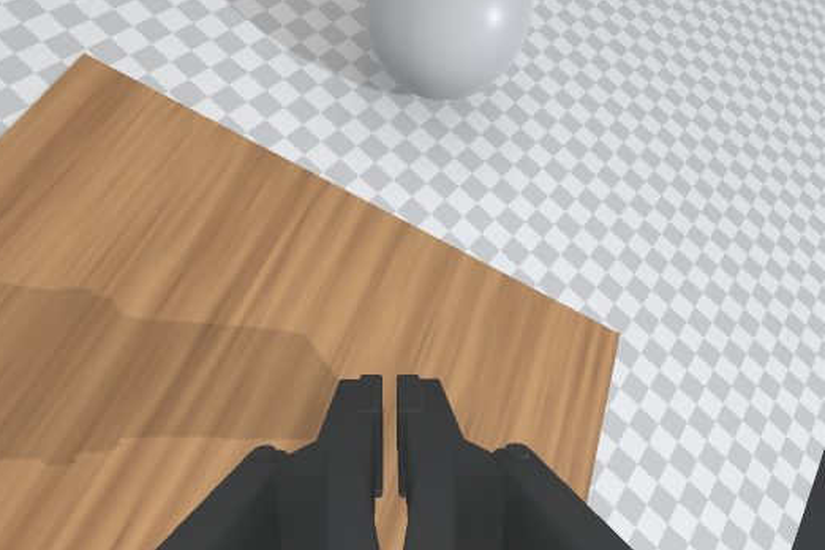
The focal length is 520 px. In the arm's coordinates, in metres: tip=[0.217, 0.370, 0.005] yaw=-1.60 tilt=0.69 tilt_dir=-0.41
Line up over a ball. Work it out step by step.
Ball: at (449, 3)
Spot straight below the gripper: (376, 420)
Offset right in the picture ≈ 0.010 m
Offset up in the picture ≈ 0.116 m
Picture right, in the arm's axes = (cos(yaw), sin(yaw)) = (cos(-1.60), sin(-1.60)) = (-0.029, -1.000)
Picture up, in the arm's axes = (-sin(yaw), cos(yaw)) = (1.000, -0.029)
Move = offset right × picture right + offset up × picture up = 0.010 × (-0.029, -1.000) + 0.116 × (1.000, -0.029) = (0.116, -0.013) m
New position = tip + move = (0.217, 0.370) + (0.116, -0.013) = (0.333, 0.357) m
Length of the move = √(0.116² + (-0.013)²) = 0.117 m
Lined up already (within 0.02 m)? 0.117 ≥ 0.02, so no
